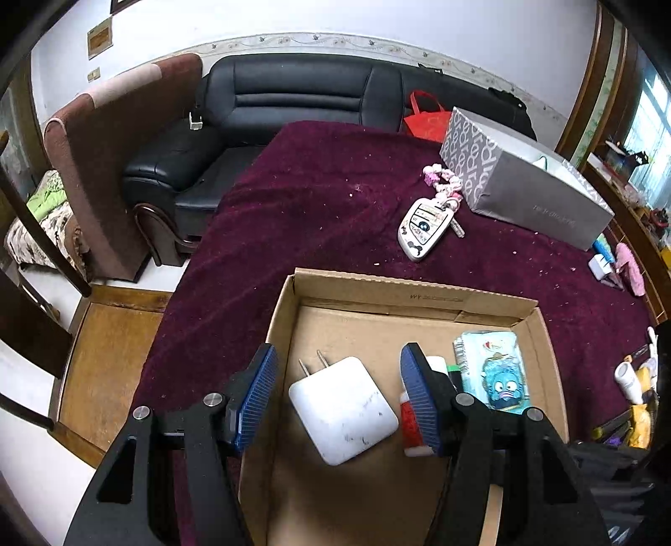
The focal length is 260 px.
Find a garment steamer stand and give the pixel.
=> This image doesn't seem to have a garment steamer stand in it.
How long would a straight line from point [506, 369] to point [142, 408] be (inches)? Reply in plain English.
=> That's roughly 8.1 in.
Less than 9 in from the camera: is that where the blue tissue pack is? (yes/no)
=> Yes
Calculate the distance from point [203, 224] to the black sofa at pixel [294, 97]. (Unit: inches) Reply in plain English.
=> Roughly 27.8 in.
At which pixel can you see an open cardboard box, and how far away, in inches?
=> [411, 290], 6.4 in
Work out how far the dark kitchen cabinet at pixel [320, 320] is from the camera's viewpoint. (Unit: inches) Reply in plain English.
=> I can't see the dark kitchen cabinet here.
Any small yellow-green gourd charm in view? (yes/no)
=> No
